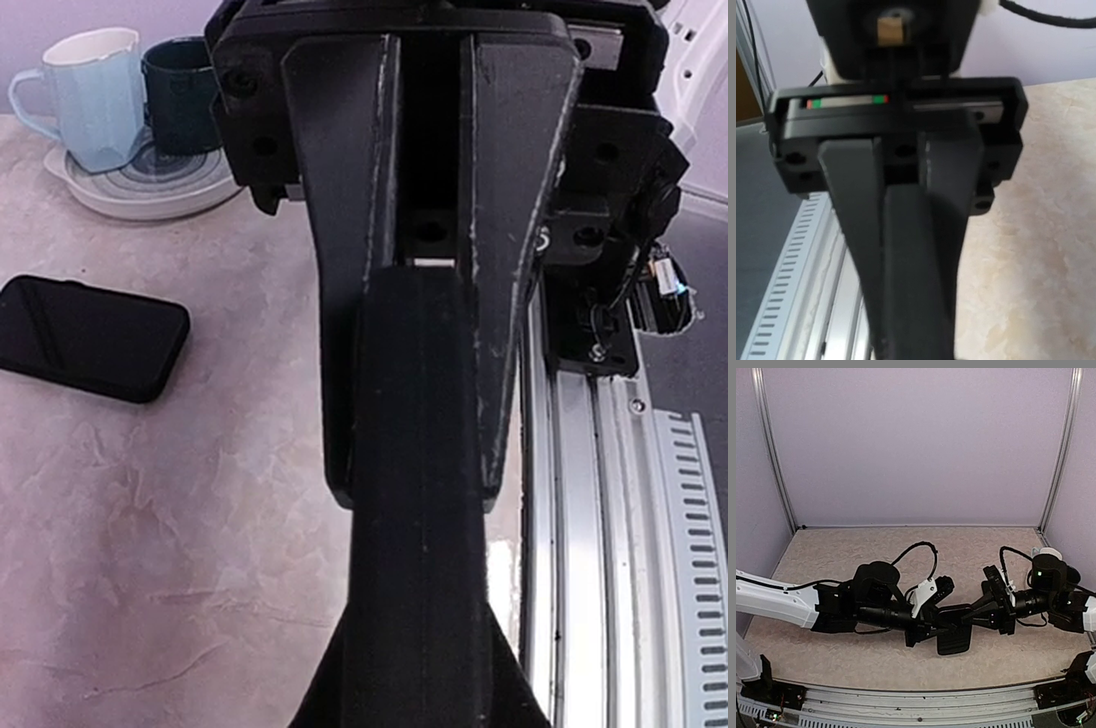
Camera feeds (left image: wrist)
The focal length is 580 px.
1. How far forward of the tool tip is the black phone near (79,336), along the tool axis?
23.5 cm
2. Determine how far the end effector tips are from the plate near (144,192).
43.5 cm
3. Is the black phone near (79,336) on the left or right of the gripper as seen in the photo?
Left
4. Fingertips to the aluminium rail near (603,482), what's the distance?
26.5 cm
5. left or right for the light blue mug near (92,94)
Left
